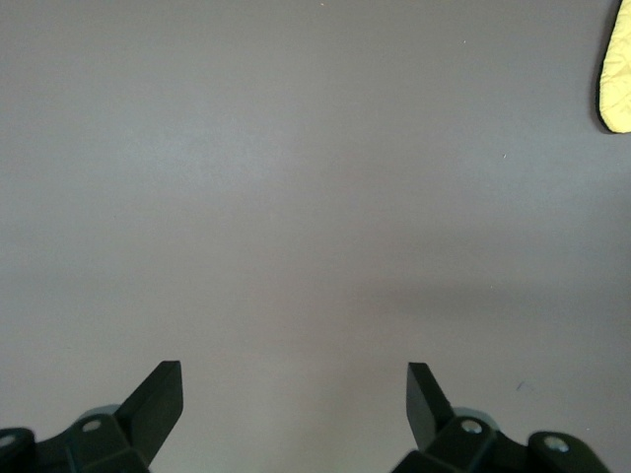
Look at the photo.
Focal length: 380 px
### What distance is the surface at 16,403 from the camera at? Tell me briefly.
Estimated at 665 millimeters.

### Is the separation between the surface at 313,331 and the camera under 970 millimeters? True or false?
true

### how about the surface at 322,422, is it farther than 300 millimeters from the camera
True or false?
true

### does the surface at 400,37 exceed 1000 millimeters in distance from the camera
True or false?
false

